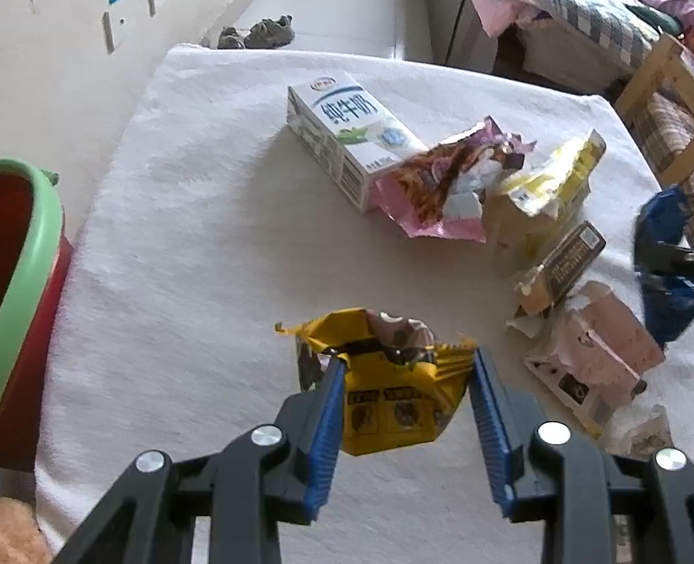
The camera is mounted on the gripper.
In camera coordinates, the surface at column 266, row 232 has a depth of 0.256 meters.
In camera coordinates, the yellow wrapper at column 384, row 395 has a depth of 0.117 meters.
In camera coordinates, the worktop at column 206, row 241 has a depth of 0.248 meters.
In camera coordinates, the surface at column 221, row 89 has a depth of 0.318 meters.
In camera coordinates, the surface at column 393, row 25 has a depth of 1.280 meters.
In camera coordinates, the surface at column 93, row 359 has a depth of 0.201 meters.
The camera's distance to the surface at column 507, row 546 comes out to 0.175 meters.
